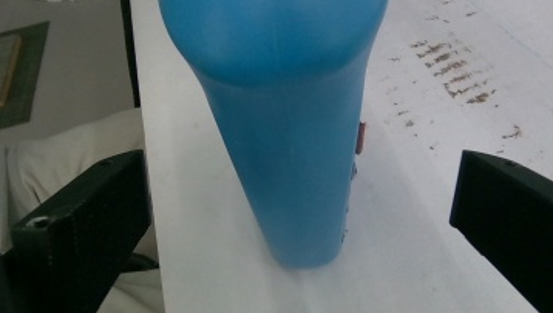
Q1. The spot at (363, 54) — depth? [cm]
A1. The spot at (363, 54) sits about 6.8 cm away.

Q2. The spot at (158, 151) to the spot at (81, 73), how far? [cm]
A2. I get 119.3 cm.

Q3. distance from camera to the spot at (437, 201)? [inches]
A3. It's 8.0 in away.

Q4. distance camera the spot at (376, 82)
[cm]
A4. 25.6 cm from the camera.

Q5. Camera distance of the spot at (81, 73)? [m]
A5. Estimated at 1.209 m.

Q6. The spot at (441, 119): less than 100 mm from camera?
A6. no

